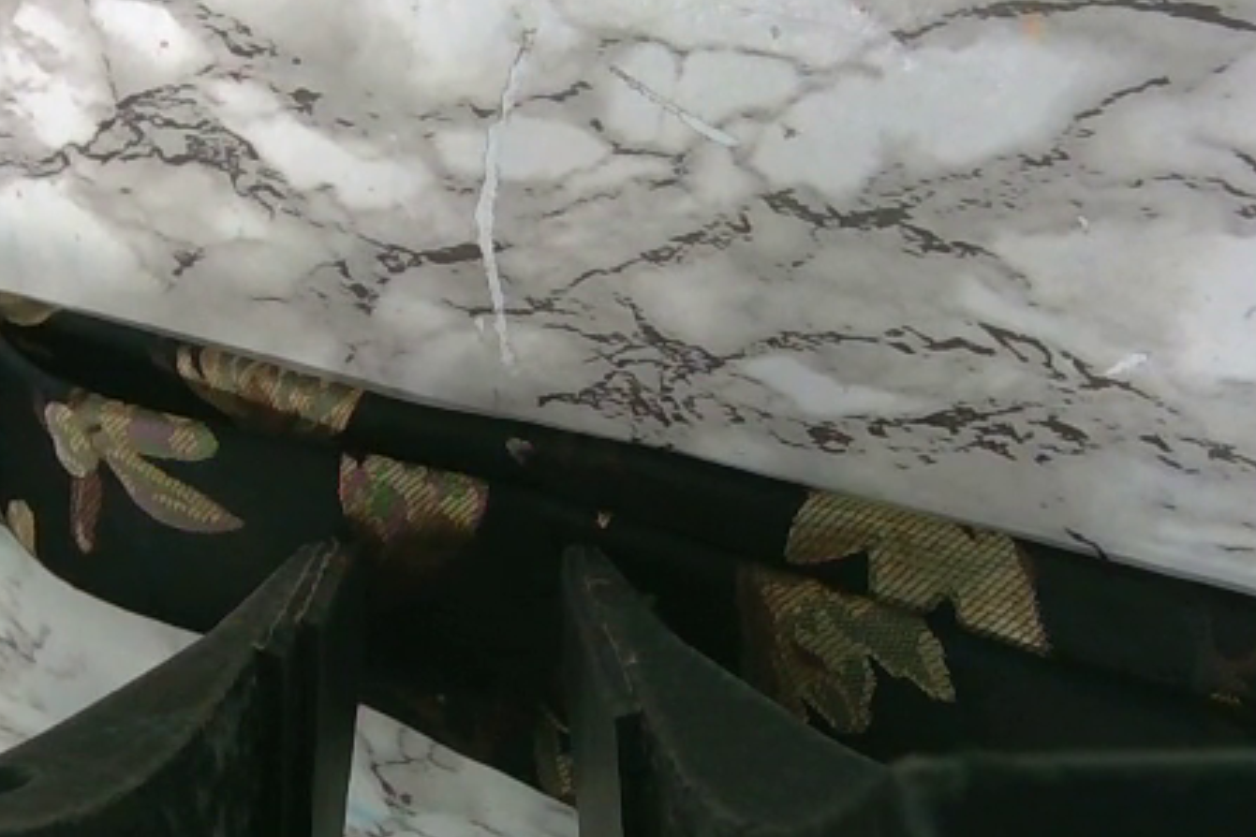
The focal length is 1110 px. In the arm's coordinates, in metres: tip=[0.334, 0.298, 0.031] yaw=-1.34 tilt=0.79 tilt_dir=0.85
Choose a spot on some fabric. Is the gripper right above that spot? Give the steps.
Fabric: at (161, 464)
Spot straight below the gripper: (457, 571)
Offset right in the picture: about -0.042 m
Offset up in the picture: about 0.013 m
Picture right, in the arm's axes = (cos(yaw), sin(yaw)) = (cos(-1.34), sin(-1.34)) = (0.229, -0.973)
Picture up, in the arm's axes = (-sin(yaw), cos(yaw)) = (0.973, 0.229)
Move = offset right * picture right + offset up * picture up = -0.042 * (0.229, -0.973) + 0.013 * (0.973, 0.229) = (0.003, 0.044) m
Goal = tip + move = (0.334, 0.298) + (0.003, 0.044) = (0.337, 0.342) m
Distance to move = sqrt(0.003^2 + 0.044^2) = 0.044 m
Lined up (within 0.02 m)? 0.044 >= 0.02, so no
